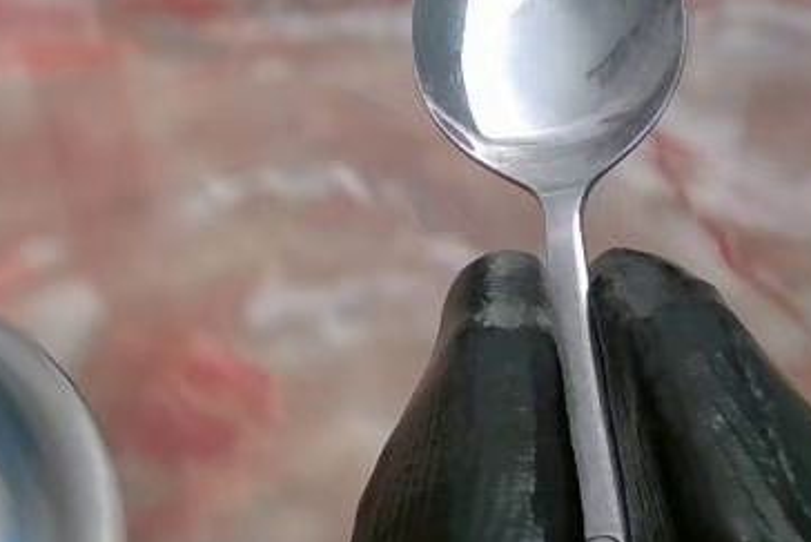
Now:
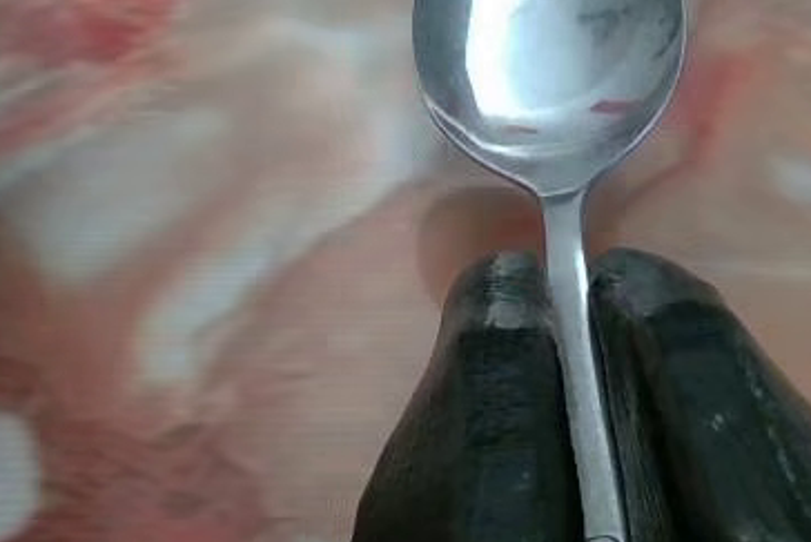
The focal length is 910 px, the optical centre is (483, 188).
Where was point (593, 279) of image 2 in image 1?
on the gripper
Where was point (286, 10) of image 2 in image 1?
[364, 406]
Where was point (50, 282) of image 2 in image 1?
out of view
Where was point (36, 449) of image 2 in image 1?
out of view
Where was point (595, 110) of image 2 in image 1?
out of view
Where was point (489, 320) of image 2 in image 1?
on the gripper
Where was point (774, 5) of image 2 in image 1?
hidden
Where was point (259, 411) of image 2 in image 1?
out of view
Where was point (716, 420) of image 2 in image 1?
on the gripper
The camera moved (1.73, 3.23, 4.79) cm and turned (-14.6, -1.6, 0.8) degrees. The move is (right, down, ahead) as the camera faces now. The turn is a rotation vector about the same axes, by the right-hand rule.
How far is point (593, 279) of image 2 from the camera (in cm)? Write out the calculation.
In image 1: it moves with the camera, so can't triangulate
Depth ≈ 10.3 cm
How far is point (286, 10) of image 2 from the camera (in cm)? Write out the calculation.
In image 1: (364, 406)
Lens distortion: small
Without the rotation = (364, 406) rotated by (14.6, 1.6, -0.8) degrees = (394, 171)
Parallax in y = 171 - 10 = 161 px
Pixels from centre = 171 - 188 = -17 px
Depth = (focal length · move down - pixels from centre · move ahead) / parallax = (910 · 3.23 - (-17) · 4.79) / 161 = (2939.3 - (-81.43)) / 161 = 3020.73 / 161 = 18.8 cm
